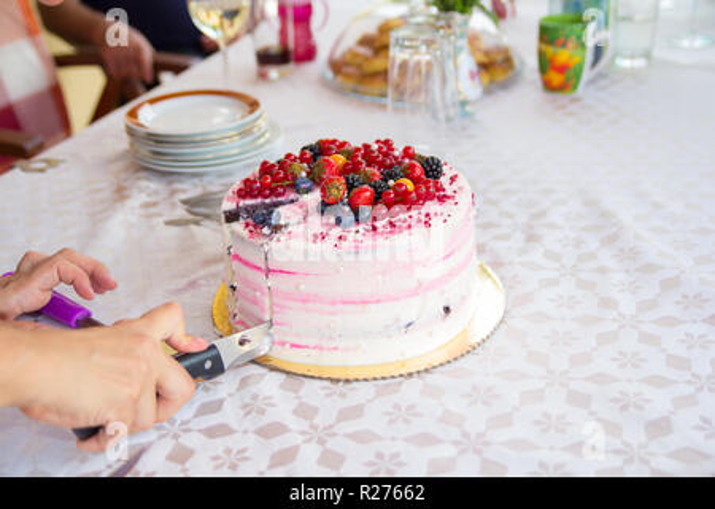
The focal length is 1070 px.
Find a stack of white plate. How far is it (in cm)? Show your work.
Location: (200, 132)
Edges: (126, 129), (282, 135)
Span in the image = √((282 − 126)² + (135 − 129)²) = 156 px
Real span ≈ 18.6 cm
Depth = focal length × real span ÷ span in the image = 1070 × 18.6 ÷ 156 = 127.6 cm
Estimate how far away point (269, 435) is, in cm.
84.3
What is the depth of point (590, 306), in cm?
98.4
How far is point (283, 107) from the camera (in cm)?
152.2
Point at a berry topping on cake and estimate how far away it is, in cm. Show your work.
Location: (342, 183)
Edges: (234, 191), (456, 175)
Span in the image = √((456 − 234)² + (191 − 175)²) = 223 px
Real span ≈ 19.6 cm
Depth = focal length × real span ÷ span in the image = 1070 × 19.6 ÷ 223 = 94.0 cm
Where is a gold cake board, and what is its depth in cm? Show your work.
Location: (405, 366)
Edges: (218, 331), (498, 325)
Span in the image = √((498 − 218)² + (331 − 325)²) = 280 px
Real span ≈ 25.1 cm
Depth = focal length × real span ÷ span in the image = 1070 × 25.1 ÷ 280 = 95.9 cm
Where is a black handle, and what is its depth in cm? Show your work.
Location: (191, 365)
Edges: (77, 436), (220, 353)
Span in the image = √((220 − 77)² + (436 − 353)²) = 165 px
Real span ≈ 13.4 cm
Depth = focal length × real span ÷ span in the image = 1070 × 13.4 ÷ 165 = 86.9 cm
